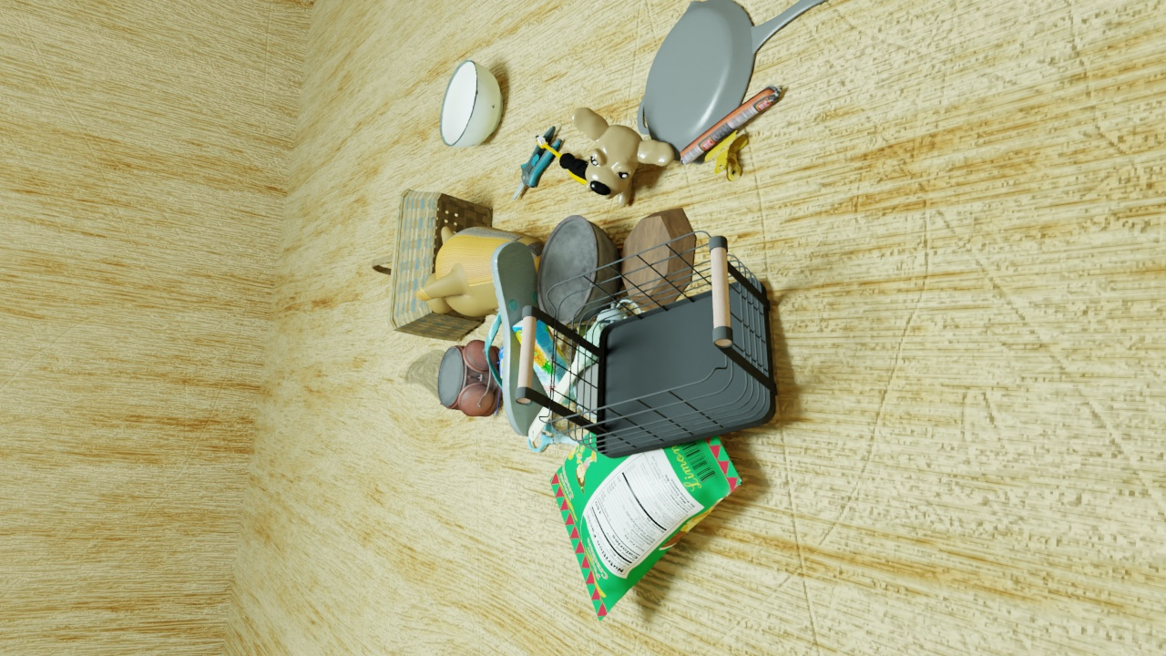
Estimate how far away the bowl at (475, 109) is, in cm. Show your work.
Opposite edges: (471, 60), (471, 146)
Actual size: about 15.4 cm
Size in the image = 146 - 60 = 86 px
Focal length: about 840 px
Depth = focal length * actual size / size in the image = 840 * 15.4 / 86 = 150.4 cm
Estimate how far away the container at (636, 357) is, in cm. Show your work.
Opposite edges: (512, 391), (770, 323)
Actual size: about 26.7 cm
Size in the image = sqrt((770 - 512)^2 + (391 - 323)^2) = 267 px
Depth = focal length * actual size / size in the image = 840 * 26.7 / 267 = 84.0 cm
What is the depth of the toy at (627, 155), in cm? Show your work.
Opposite edges: (572, 115), (674, 160)
Actual size: about 14.0 cm
Size in the image = sqrt((674 - 572)^2 + (160 - 115)^2) = 111 px
Depth = focal length * actual size / size in the image = 840 * 14.0 / 111 = 105.9 cm
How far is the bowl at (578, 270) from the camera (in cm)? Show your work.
Opposite edges: (578, 215), (578, 323)
Actual size: about 14.2 cm
Size in the image = 323 - 215 = 108 px
Depth = focal length * actual size / size in the image = 840 * 14.2 / 108 = 110.4 cm
